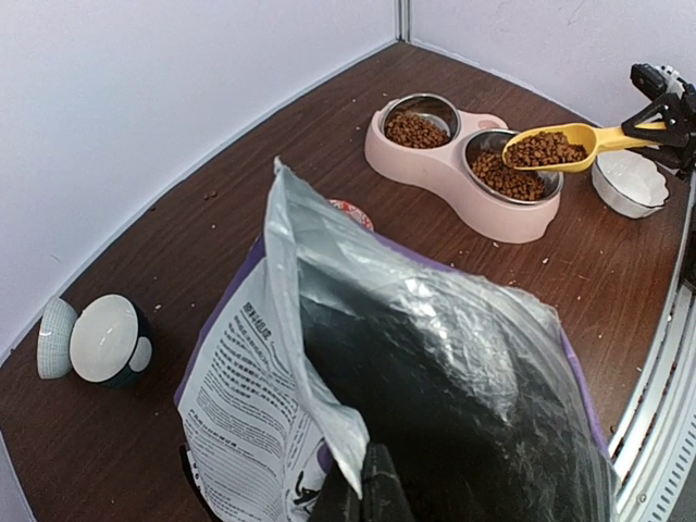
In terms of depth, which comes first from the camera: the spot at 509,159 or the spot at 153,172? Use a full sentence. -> Weighing the spot at 509,159 against the spot at 153,172 for camera distance, the nearer is the spot at 509,159.
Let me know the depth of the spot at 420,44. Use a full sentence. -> Seen from the camera, the spot at 420,44 lies at a depth of 747 millimeters.
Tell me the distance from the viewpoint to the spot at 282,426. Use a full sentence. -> The camera's distance to the spot at 282,426 comes out to 112 millimeters.
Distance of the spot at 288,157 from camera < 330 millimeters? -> No
